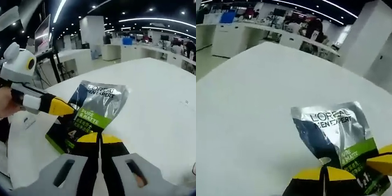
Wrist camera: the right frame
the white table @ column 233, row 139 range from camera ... 0.150 meters.
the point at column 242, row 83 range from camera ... 0.277 meters.
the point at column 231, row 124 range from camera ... 0.171 meters.
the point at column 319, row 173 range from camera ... 0.083 meters.
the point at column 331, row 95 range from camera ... 0.377 meters.
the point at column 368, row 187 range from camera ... 0.088 meters.
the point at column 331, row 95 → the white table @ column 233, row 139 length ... 0.319 meters.
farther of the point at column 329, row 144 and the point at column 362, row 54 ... The point at column 362, row 54.
